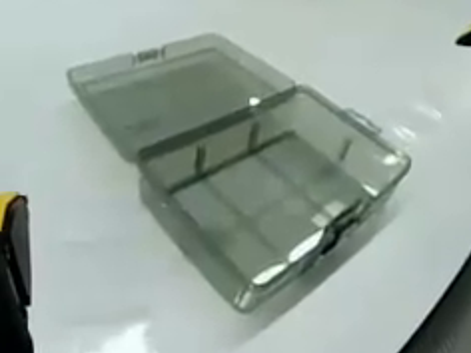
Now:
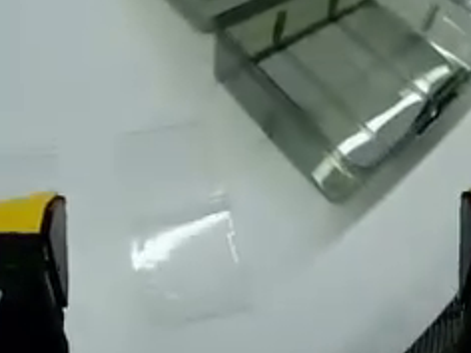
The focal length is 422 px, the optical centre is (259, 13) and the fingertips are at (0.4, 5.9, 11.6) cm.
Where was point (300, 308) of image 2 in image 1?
out of view
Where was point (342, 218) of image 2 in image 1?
[250, 326]
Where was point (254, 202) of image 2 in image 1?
[170, 310]
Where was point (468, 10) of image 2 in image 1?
[377, 143]
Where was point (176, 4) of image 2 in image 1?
[109, 135]
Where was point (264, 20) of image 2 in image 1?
[185, 154]
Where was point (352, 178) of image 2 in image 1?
[249, 293]
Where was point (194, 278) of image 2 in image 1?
out of view
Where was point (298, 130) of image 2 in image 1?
[208, 254]
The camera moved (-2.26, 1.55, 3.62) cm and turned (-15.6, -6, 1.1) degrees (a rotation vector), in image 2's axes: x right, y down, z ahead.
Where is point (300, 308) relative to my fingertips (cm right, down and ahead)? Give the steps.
Same point in image 1: out of view, so can't triangulate
Depth by eye ≈ 15.7 cm
Right of the camera ≈ 1.9 cm
Down from the camera ≈ 13.4 cm
From the fingertips = (right, down, depth) − fingertips = (1.9, 13.4, 15.7) − (0.4, 5.9, 11.6) = (1.5, 7.5, 4.1) cm
Between the fingers? no
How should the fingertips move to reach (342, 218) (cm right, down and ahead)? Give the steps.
Same point in image 1: (250, 326)
Lens distortion: too large to triangulate
Depth by eye ≈ 19.4 cm
Right of the camera ≈ 4.2 cm
Down from the camera ≈ 10.4 cm
From the fingertips = (right, down, depth) − fingertips = (4.2, 10.4, 19.4) − (0.4, 5.9, 11.6) = (3.8, 4.5, 7.8) cm
Between the fingers? no
